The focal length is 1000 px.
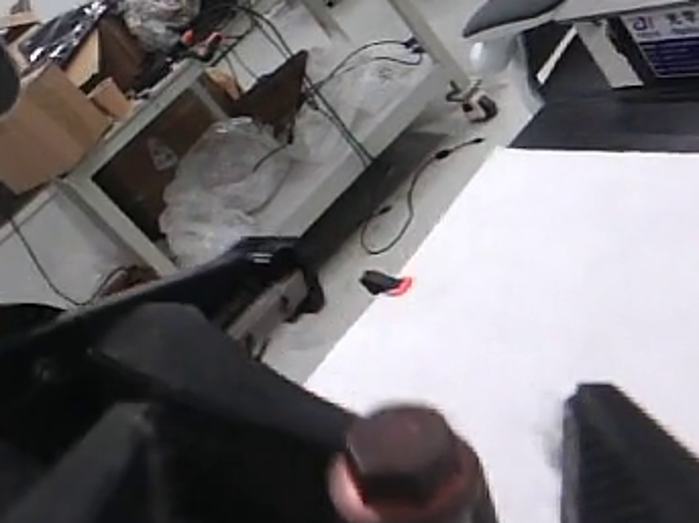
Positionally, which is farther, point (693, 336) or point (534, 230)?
point (534, 230)

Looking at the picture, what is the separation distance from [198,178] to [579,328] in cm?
188.0

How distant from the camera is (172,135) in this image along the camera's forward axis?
2.54 metres

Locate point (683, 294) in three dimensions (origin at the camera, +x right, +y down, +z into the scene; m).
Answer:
(0.207, 0.020, 0.624)

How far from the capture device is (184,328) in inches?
7.82

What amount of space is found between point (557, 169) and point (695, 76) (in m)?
0.15

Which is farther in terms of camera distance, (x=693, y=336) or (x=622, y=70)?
(x=622, y=70)

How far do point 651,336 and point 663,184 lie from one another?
0.492ft

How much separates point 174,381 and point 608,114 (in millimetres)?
764

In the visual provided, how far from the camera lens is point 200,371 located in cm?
18.3

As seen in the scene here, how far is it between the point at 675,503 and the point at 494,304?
64.6 cm

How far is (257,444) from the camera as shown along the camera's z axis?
0.17 metres

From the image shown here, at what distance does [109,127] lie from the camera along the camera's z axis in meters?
2.12

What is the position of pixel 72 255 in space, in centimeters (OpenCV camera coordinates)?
(-68.5, -1.6, 248.4)

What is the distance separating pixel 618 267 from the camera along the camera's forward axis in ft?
2.23

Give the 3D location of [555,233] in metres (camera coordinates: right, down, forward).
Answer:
(0.155, -0.022, 0.753)

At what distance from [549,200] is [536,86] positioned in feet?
2.86

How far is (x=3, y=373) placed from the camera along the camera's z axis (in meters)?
0.20

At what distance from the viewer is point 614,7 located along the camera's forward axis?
861 millimetres

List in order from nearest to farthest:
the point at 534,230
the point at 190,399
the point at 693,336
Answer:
the point at 190,399 < the point at 693,336 < the point at 534,230

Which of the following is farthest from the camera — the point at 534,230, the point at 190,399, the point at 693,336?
the point at 534,230

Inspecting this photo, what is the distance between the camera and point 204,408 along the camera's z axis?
6.87 inches
